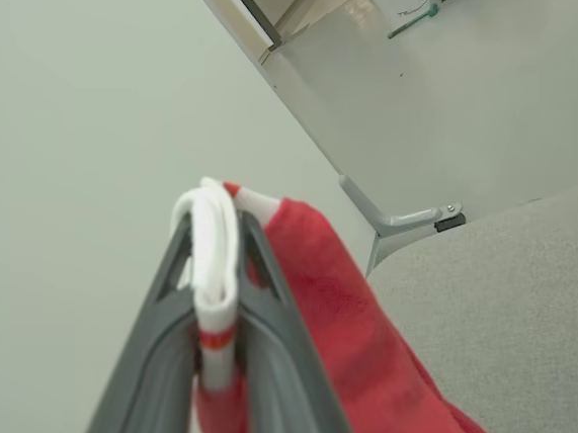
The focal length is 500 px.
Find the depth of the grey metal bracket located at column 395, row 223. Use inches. Depth: 46.9 in.
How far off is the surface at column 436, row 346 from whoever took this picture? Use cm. It's roughly 52.9 cm from the lens.
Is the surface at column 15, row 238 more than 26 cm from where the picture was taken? Yes
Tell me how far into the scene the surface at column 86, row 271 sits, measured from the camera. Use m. It's 0.593 m away.
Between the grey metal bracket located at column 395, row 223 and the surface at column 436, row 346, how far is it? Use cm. 67.8 cm or so.
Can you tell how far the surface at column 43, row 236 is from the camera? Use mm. Approximately 563 mm.
